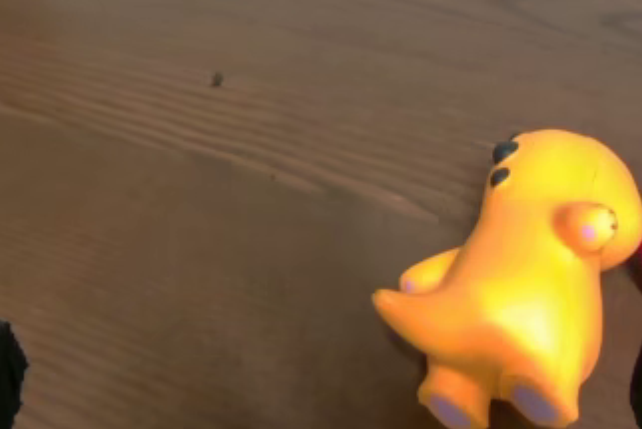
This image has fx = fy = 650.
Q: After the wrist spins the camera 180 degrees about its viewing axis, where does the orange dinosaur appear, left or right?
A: left
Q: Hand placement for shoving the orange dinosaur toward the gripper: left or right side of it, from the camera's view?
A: right
